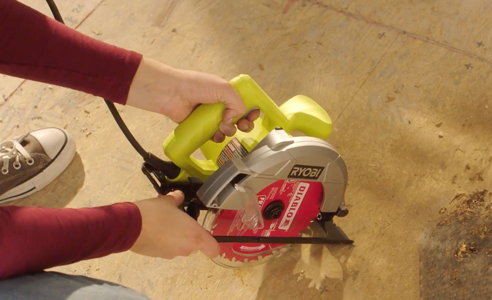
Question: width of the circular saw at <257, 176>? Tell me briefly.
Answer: About 213mm across.

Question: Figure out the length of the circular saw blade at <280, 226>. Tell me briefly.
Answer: Roughly 174mm at its longest.

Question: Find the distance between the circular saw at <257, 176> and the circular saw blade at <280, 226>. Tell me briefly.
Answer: Straight line: 131mm.

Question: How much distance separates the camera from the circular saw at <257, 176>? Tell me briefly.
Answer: The depth is 750mm.

